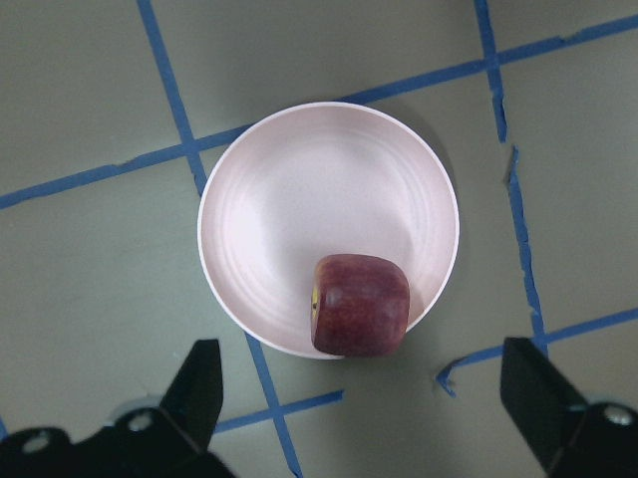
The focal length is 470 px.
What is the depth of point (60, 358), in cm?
39.8
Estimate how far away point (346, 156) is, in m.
0.362
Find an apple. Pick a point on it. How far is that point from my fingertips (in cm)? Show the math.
Where the fingertips would meet: pixel (360, 350), depth: about 15.9 cm
Apple: pixel (360, 308), depth: about 31.0 cm
Forward = object depth - fingertip depth = 31.0 - 15.9 = 15.1 cm
Right of the fingertips: about 1.1 cm
Down from the fingertips: about 0.9 cm
Distance = sqrt(forward^2 + right^2 + down^2) = sqrt(15.1^2 + 1.1^2 + 0.9^2) = 15.2 cm
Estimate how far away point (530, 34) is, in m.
0.350
